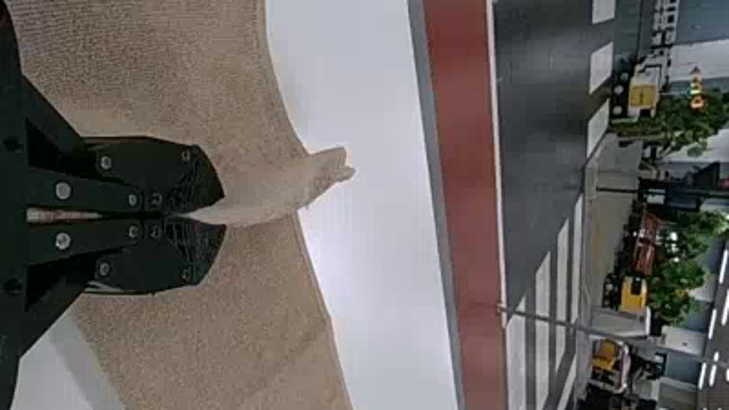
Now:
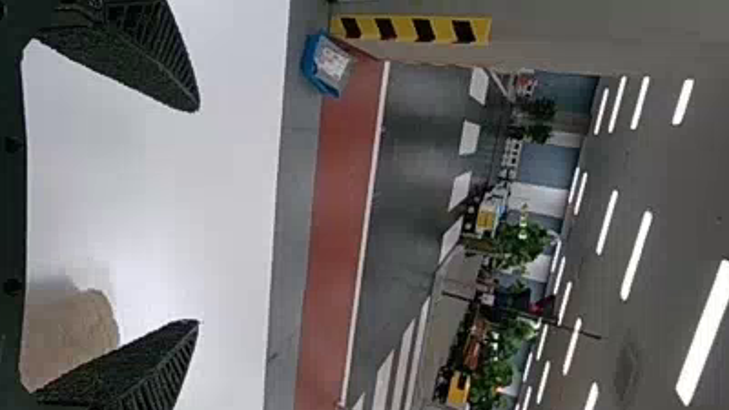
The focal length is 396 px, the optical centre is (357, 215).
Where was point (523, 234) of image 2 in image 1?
[698, 101]
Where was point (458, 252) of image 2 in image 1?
[609, 141]
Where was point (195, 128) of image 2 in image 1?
out of view
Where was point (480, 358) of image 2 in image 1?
[655, 261]
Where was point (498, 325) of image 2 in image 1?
[674, 223]
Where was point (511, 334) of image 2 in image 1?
[694, 230]
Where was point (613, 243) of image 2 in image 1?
out of view
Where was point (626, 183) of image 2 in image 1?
out of view
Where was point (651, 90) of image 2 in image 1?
out of view
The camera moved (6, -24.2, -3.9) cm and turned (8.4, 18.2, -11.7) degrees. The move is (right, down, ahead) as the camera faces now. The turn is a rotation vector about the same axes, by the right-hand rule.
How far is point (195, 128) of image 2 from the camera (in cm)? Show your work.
Same point in image 1: out of view, so can't triangulate
Depth ≈ 34.9 cm
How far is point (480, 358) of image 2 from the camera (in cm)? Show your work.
Same point in image 1: (655, 261)
Lens distortion: small
Without the rotation = (655, 261) rotated by (-8.4, -18.2, 11.7) degrees = (480, 350)
Disparity in y = 350 - 358 = -8 px, too small to triangulate
Depth ≈ 1101.5 cm
